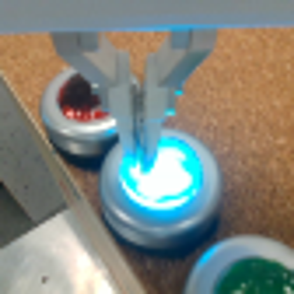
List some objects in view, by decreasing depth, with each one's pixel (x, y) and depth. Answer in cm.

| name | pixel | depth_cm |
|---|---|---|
| red push light | [78, 99] | 23.1 |
| glowing blue push light | [173, 180] | 19.0 |

